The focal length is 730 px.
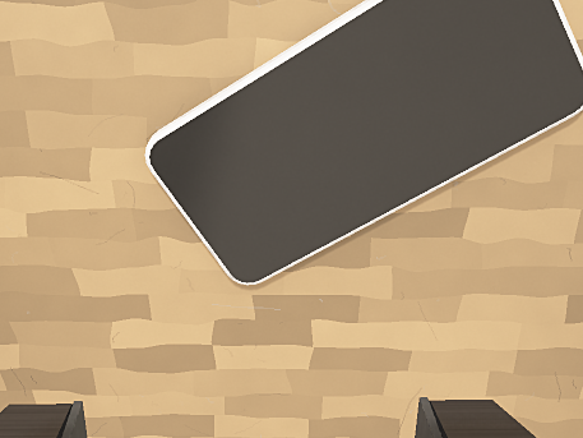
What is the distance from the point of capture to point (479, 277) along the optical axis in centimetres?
32.1

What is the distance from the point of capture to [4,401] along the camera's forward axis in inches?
13.73

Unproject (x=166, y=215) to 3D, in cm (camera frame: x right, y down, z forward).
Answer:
(-5.3, -0.2, 30.7)

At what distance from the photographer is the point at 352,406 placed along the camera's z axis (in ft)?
1.153

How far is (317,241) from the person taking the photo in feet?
0.997

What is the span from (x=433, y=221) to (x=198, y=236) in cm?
9.9

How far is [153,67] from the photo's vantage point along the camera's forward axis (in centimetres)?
28.1

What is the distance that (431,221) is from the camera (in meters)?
0.310

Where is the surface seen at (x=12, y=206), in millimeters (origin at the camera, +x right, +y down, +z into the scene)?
(-118, -5, 304)

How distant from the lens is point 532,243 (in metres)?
0.315

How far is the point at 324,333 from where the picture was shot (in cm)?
33.3
